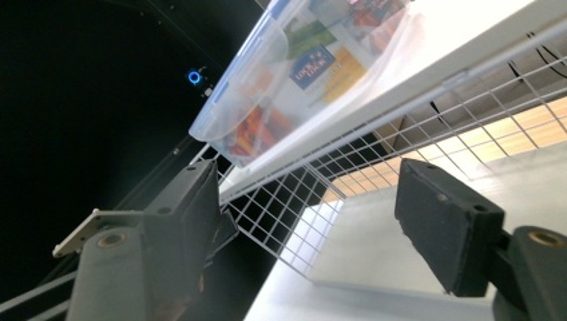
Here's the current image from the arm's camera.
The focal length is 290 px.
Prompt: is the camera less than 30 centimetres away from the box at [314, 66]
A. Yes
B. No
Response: A

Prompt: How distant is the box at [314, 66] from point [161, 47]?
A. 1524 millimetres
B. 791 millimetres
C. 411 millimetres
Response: A

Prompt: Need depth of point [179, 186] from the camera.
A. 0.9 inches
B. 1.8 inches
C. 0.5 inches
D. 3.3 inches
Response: D

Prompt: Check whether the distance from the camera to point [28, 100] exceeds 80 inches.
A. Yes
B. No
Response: B

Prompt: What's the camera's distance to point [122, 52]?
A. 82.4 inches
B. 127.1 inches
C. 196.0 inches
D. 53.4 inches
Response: D

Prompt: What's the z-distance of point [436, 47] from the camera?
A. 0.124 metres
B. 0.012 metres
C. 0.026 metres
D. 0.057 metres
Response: A

